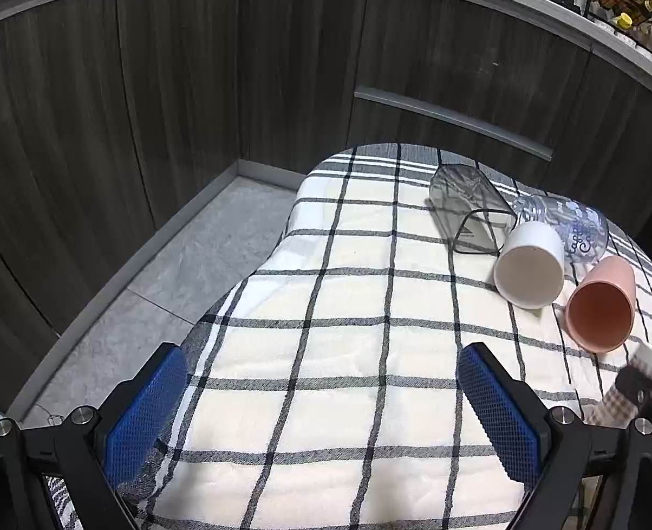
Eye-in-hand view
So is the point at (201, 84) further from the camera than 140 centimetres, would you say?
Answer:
No
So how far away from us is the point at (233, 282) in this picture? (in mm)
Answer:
Approximately 881 millimetres
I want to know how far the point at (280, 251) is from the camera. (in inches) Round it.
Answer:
Approximately 12 inches
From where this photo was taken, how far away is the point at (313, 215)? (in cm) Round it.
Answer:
Approximately 33 centimetres
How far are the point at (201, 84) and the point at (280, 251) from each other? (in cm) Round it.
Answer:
Approximately 73 centimetres
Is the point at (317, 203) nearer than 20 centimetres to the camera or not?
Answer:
No
